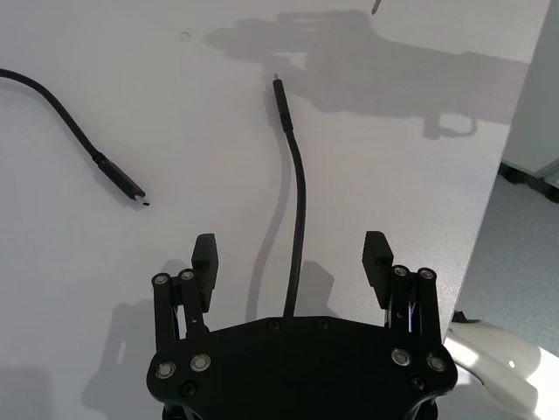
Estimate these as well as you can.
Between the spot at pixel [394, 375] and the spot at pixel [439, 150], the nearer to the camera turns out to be the spot at pixel [394, 375].
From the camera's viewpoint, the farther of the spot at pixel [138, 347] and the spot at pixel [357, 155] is the spot at pixel [357, 155].
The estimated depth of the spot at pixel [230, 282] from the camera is 18 centimeters.
